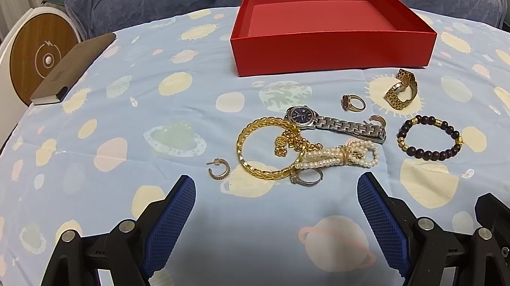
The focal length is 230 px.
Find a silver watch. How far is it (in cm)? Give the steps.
Pixel: (304, 117)
Edges: (285, 113), (385, 131)
Apparent span = sqrt((385 - 285)**2 + (131 - 113)**2) = 102 px
Physical span ~ 9.1 cm
Distance = focal length * physical span / apparent span = 230 * 9.1 / 102 = 20.5 cm
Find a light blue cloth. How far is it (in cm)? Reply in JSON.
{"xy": [279, 266], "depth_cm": 12.7}
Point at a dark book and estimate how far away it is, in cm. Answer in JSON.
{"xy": [88, 51], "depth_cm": 35.7}
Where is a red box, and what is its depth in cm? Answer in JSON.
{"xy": [304, 24], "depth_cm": 34.3}
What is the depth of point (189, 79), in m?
0.266
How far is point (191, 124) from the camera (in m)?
0.215
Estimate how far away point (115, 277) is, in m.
0.042
